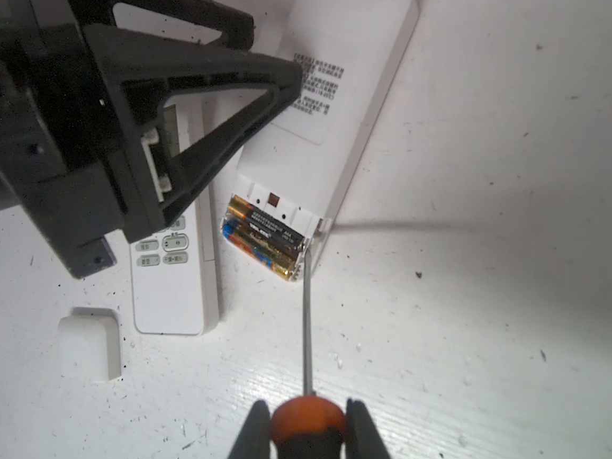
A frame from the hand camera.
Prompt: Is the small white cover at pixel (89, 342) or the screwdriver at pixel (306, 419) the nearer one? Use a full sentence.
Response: Comparing the small white cover at pixel (89, 342) with the screwdriver at pixel (306, 419), the nearer to the camera is the screwdriver.

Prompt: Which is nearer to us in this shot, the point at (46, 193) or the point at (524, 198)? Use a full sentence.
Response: Between the point at (46, 193) and the point at (524, 198), the one that comes first in depth is the point at (46, 193).

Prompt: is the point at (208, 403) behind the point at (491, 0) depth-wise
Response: Yep

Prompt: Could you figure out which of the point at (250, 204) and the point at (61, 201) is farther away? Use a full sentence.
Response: Between the point at (250, 204) and the point at (61, 201), the one lying at greater depth is the point at (250, 204).

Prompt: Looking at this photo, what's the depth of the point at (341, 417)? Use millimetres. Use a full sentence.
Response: The estimated depth of the point at (341, 417) from the camera is 87 millimeters.

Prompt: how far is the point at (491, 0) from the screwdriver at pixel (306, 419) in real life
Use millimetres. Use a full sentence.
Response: The segment joining the screwdriver at pixel (306, 419) and the point at (491, 0) has a length of 150 millimeters.

